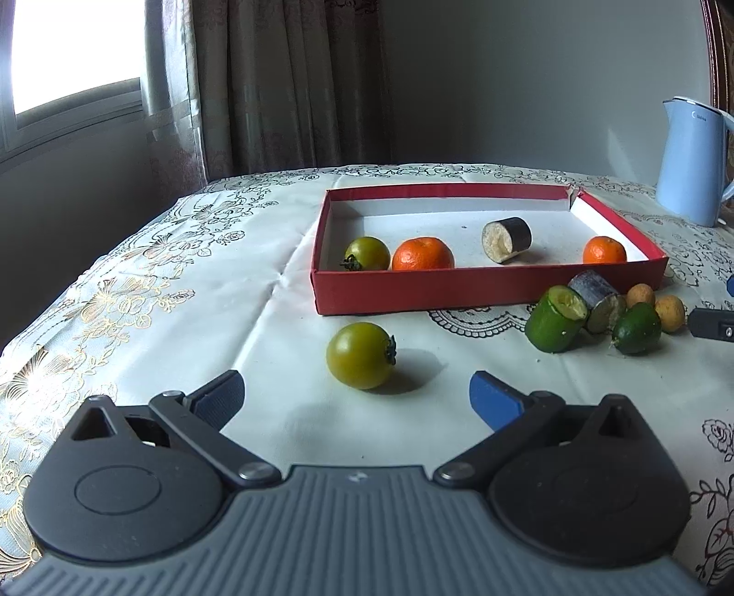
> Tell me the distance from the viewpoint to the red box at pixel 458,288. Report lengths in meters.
Close to 0.216 m.
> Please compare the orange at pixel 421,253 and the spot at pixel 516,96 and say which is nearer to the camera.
The orange at pixel 421,253 is the nearer one.
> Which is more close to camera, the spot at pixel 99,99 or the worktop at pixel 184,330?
Going with the worktop at pixel 184,330.
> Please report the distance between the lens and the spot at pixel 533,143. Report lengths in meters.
Estimated at 1.003 m.
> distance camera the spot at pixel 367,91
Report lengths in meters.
Estimated at 1.129 m.
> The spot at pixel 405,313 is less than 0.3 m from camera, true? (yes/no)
yes
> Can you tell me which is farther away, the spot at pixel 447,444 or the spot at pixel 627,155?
The spot at pixel 627,155 is further.
